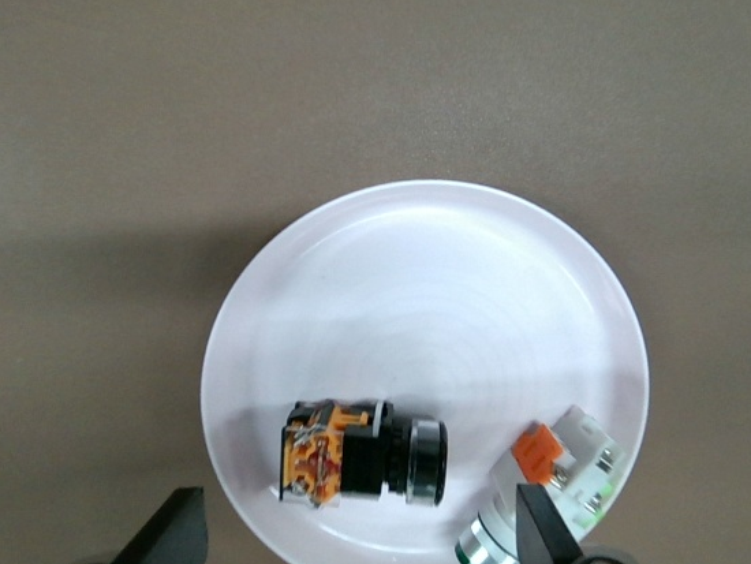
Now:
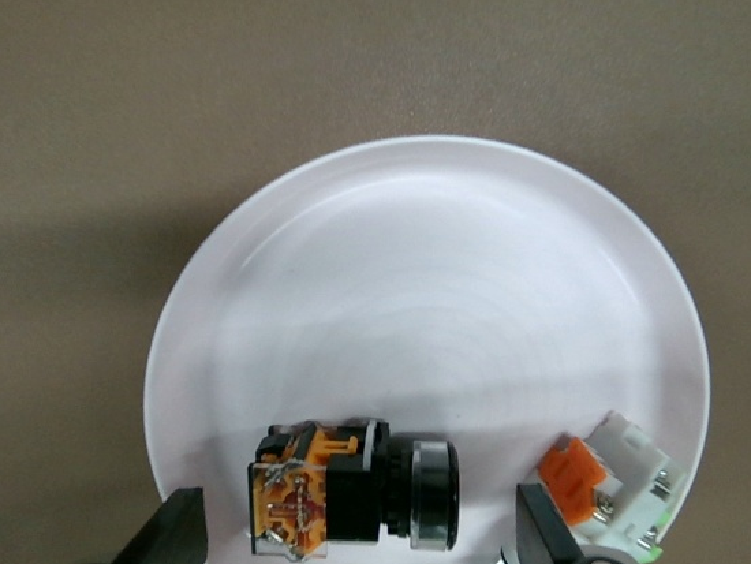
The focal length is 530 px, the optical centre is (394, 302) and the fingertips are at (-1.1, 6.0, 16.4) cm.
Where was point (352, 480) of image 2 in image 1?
[363, 444]
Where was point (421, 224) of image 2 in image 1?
[428, 246]
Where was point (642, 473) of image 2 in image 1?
[591, 451]
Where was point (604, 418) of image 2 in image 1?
[567, 411]
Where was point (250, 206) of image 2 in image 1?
[296, 226]
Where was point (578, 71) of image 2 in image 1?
[557, 135]
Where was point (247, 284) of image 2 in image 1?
[287, 286]
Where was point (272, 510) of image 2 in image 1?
[298, 465]
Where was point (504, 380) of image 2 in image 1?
[488, 374]
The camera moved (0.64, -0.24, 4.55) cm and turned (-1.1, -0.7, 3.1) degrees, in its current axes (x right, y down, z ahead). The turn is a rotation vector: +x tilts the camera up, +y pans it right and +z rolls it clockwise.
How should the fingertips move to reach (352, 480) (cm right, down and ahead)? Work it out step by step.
In image 1: (363, 444)
Lens distortion: small
With the camera's turn undone = (363, 444) rotated by (1.1, 0.7, -3.1) degrees = (377, 434)
Shift in y = 434 - 480 = -46 px
Pixels from centre = 434 - 302 = 132 px
Depth = (focal length * move down - pixels from centre * move ahead) / shift = (530 * (-0.24) - 132 * 4.55) / (-46) = (-127.2 - 600.6) / (-46) = -727.8 / (-46) = 15.8 cm
Right of the camera = (x - centre x) * depth / focal length = (352 - 394) * 15.8 / 530 = -1.3 cm
Down from the camera = (y - centre y) * depth / focal length = (480 - 302) * 15.8 / 530 = 5.3 cm
Offset = (right, down, depth) - fingertips = (-1.3, 5.3, 15.8) - (-1.1, 6.0, 16.4) = (-0.2, -0.7, -0.6) cm
Would closing now pinch that exact spot? yes
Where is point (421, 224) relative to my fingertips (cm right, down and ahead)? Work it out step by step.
In image 1: (428, 246)
Lens distortion: small
With the camera's turn undone = (428, 246) rotated by (1.1, 0.7, -3.1) degrees = (431, 234)
Shift in x = 431 - 421 = 10 px
Pixels from centre = 431 - 394 = 37 px
Depth = (focal length * move right - pixels from centre * move ahead) / shift = (530 * 0.64 - 37 * 4.55) / 10 = (339.2 - 168.35) / 10 = 170.85 / 10 = 17.1 cm
Right of the camera = (x - centre x) * depth / focal length = (421 - 394) * 17.1 / 530 = 0.9 cm
Down from the camera = (y - centre y) * depth / focal length = (224 - 302) * 17.1 / 530 = -2.5 cm
Offset = (right, down, depth) - fingertips = (0.9, -2.5, 17.1) - (-1.1, 6.0, 16.4) = (2.0, -8.5, 0.7) cm
Would closing now pinch that exact spot? no
